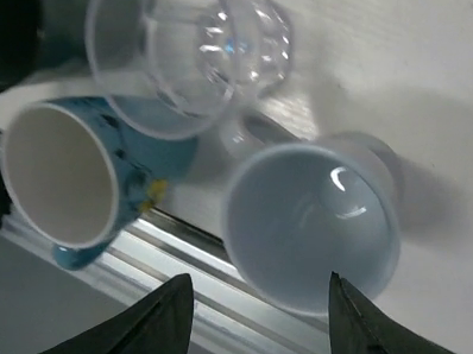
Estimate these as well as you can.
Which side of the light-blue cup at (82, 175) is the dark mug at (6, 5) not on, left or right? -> right
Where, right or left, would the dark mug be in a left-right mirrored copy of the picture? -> right
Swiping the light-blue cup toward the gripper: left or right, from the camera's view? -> right
